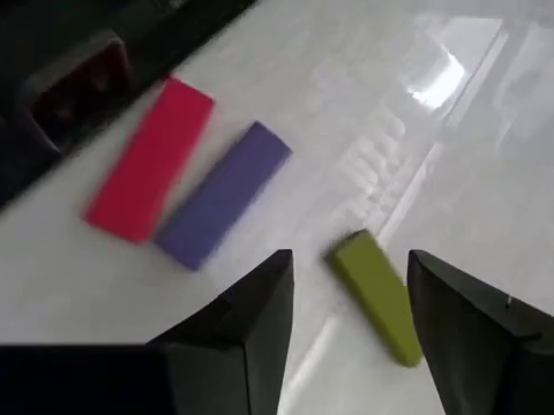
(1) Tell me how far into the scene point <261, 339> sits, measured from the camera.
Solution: I'd say 69mm.
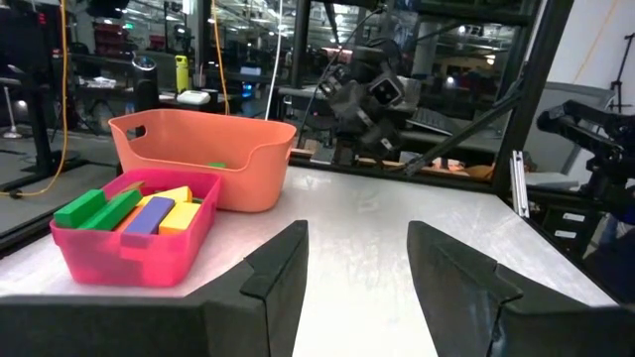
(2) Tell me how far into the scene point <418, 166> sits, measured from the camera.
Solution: I'd say 740mm.
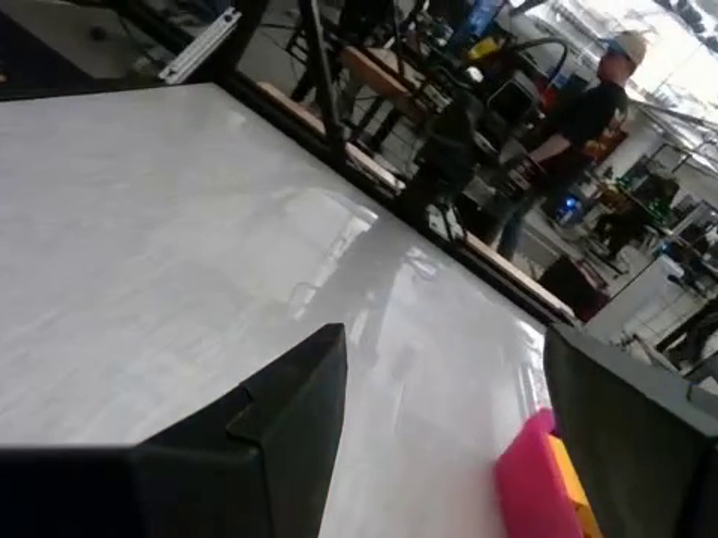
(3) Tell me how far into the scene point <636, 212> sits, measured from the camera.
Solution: I'd say 4228mm.
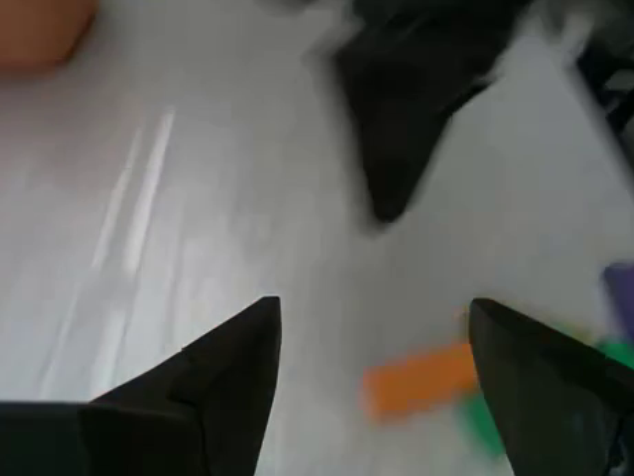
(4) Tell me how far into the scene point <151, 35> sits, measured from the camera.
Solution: I'd say 381mm.
